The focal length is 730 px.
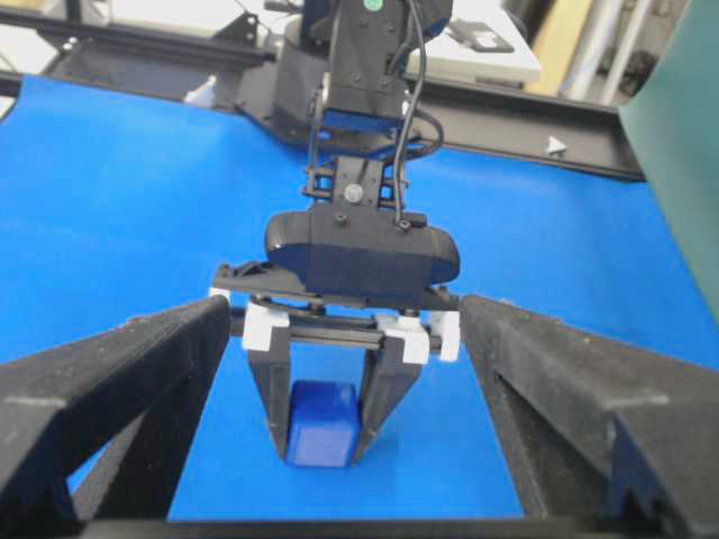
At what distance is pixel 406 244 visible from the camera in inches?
13.12

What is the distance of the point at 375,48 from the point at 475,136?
19.67 inches

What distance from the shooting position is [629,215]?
0.78 m

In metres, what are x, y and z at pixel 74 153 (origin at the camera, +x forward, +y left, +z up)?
(0.708, 0.271, 0.121)

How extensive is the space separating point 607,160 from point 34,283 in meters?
0.65

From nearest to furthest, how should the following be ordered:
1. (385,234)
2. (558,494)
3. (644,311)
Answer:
(558,494) → (385,234) → (644,311)

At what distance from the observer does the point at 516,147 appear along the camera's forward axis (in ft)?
2.86

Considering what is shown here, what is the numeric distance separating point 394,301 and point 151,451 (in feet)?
0.81

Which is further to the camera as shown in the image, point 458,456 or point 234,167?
point 234,167

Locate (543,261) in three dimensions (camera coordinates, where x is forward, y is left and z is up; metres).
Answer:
(0.682, -0.176, 0.016)

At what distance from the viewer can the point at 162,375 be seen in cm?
11.8

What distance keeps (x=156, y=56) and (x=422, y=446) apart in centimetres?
65.8

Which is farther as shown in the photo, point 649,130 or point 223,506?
point 649,130

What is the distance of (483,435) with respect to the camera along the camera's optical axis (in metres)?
0.50

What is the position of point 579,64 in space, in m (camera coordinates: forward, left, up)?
(2.916, -0.899, 0.853)

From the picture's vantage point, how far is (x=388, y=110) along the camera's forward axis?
402mm

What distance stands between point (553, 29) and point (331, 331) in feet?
8.96

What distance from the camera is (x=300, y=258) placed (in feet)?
1.09

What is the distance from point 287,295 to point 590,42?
2842 mm

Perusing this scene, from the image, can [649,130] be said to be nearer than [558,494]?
No

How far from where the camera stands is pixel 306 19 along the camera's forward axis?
77.0 centimetres

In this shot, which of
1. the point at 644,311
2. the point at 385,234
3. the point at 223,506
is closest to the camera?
the point at 385,234

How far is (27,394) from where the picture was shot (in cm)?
8.5
